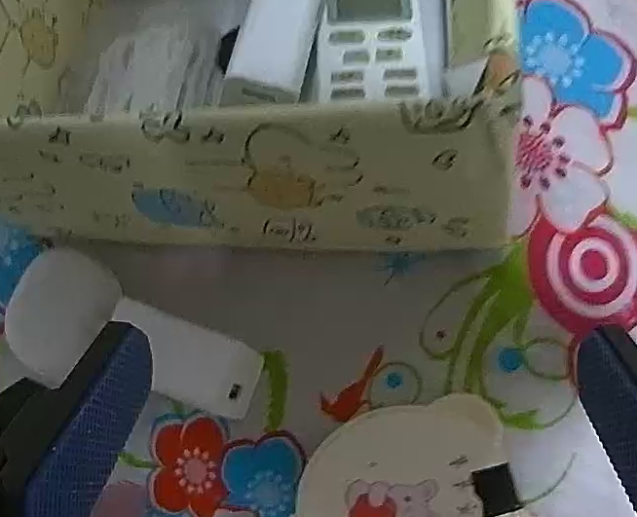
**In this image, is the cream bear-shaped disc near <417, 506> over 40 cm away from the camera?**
No

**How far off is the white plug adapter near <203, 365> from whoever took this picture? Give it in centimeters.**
18.9 cm

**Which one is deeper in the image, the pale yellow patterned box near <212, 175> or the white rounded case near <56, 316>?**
The white rounded case

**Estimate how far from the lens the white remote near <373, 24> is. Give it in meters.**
0.230 m

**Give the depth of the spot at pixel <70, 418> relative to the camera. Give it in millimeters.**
88 mm

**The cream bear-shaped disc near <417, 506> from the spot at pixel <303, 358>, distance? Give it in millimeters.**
68 mm

